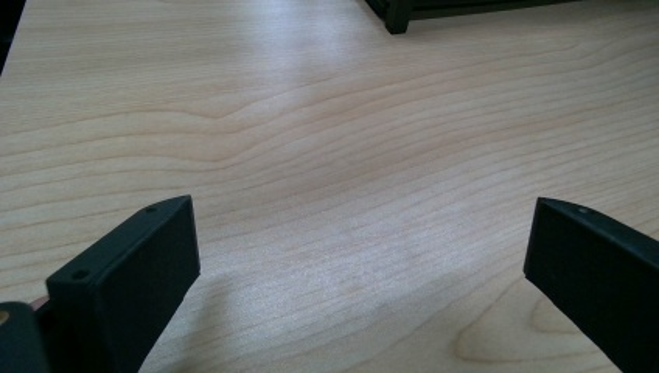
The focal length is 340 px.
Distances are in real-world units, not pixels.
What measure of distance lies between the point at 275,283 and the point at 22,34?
0.190 metres

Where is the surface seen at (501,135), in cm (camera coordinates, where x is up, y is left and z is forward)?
(2.4, -8.0, 15.6)

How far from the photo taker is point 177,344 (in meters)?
0.097

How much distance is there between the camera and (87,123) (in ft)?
0.466

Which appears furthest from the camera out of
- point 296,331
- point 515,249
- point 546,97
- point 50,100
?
point 546,97

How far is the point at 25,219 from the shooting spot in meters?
0.115

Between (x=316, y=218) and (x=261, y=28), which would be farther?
(x=261, y=28)

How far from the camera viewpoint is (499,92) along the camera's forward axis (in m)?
0.175

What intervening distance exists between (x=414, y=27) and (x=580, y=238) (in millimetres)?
173

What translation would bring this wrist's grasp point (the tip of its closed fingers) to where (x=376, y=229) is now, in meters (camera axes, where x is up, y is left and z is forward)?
(-0.008, -0.008, 0.010)

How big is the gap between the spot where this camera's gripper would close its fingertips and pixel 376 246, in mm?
16

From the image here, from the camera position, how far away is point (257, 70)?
0.560ft

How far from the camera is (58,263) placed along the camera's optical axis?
0.107m

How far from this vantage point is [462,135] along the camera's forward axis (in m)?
0.154

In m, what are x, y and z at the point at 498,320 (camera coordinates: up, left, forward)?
(-0.043, -0.054, 0.107)

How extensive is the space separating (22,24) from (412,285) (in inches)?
9.24

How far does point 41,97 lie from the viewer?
14.9cm

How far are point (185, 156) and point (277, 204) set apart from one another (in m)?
0.044

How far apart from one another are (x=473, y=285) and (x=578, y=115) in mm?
118

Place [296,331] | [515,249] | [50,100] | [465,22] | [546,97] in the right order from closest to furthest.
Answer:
1. [296,331]
2. [515,249]
3. [50,100]
4. [546,97]
5. [465,22]

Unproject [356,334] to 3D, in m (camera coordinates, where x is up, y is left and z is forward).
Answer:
(-0.045, -0.008, 0.102)

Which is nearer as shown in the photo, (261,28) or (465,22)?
(261,28)

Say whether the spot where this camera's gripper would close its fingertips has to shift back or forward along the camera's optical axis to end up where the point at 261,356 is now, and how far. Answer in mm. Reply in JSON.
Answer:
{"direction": "back", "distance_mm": 17}

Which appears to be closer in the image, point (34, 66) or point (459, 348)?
point (459, 348)

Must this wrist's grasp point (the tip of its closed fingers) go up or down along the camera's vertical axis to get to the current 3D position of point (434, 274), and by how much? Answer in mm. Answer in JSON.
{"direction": "down", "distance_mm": 22}

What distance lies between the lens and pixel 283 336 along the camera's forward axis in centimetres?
10.0

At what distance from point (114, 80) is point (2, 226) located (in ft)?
0.259
